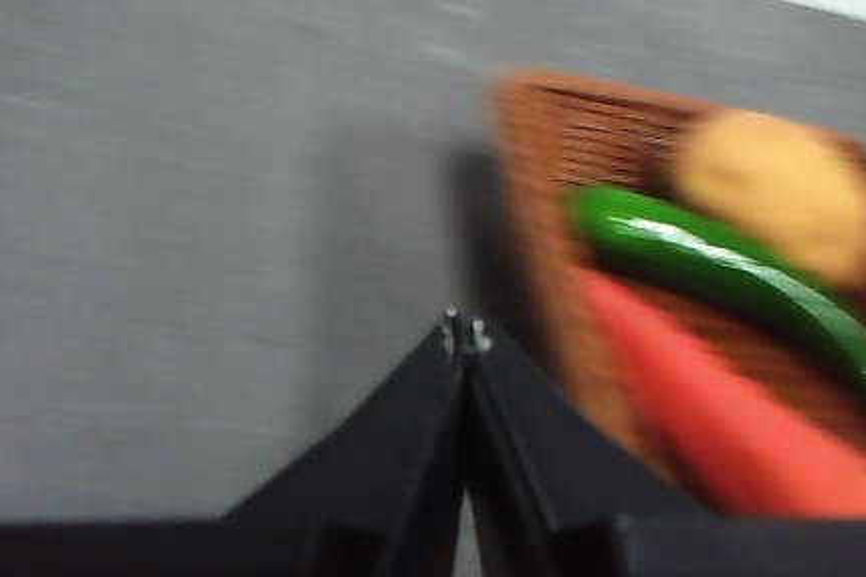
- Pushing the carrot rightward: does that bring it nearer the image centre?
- no
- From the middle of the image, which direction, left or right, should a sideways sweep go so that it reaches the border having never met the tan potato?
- left
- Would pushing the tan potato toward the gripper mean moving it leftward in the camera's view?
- yes
